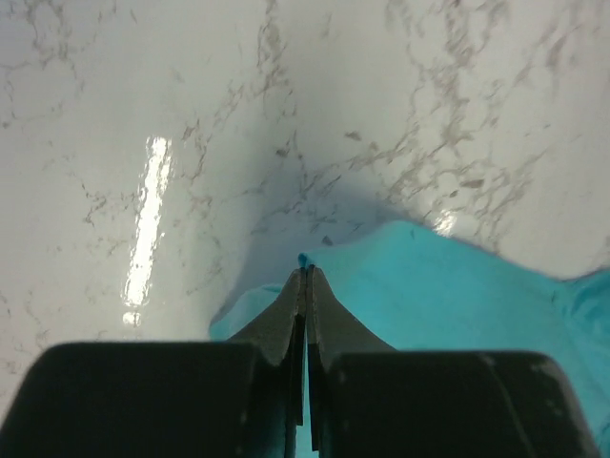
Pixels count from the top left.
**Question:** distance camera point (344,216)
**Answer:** ~0.325 m.

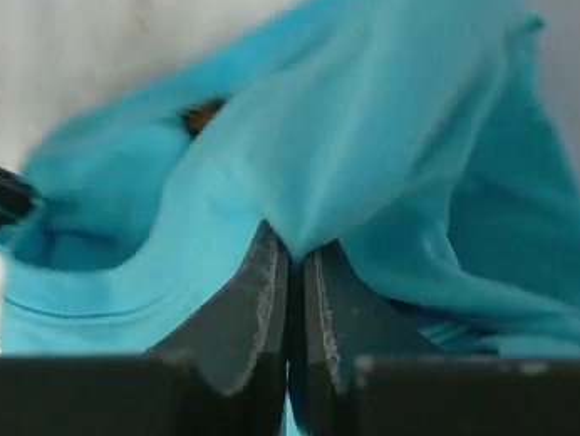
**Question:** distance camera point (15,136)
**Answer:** ~0.317 m.

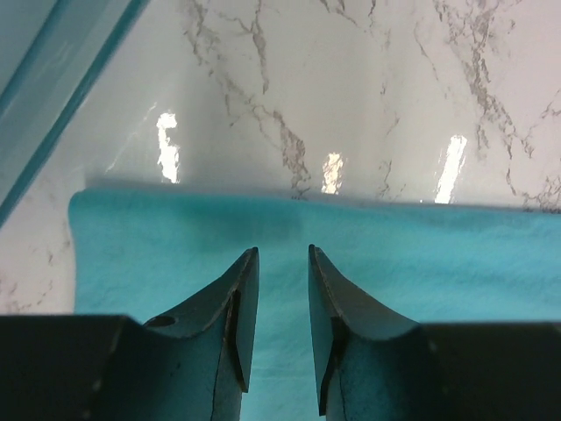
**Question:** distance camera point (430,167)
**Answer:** ~0.171 m.

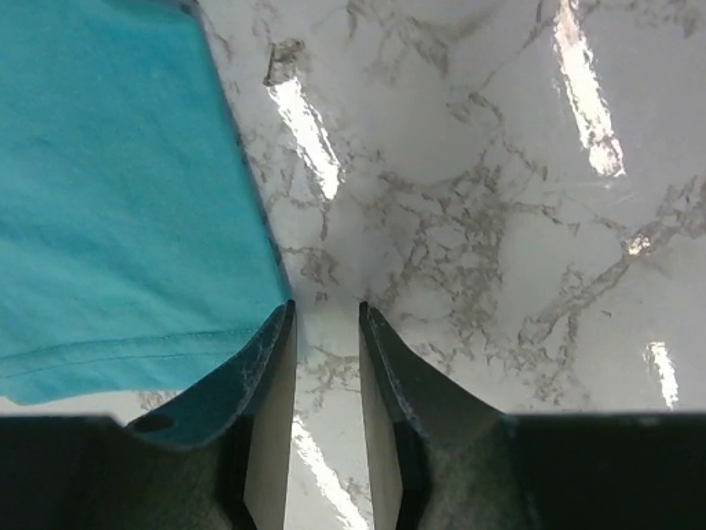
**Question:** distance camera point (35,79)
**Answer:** ~0.133 m.

